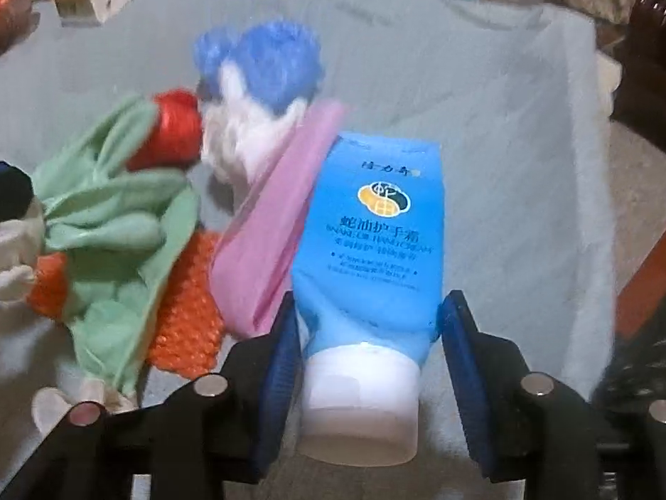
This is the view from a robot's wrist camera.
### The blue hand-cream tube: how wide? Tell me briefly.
I'd say 4.0 cm.

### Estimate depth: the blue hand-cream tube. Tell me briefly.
That's 12.9 cm.

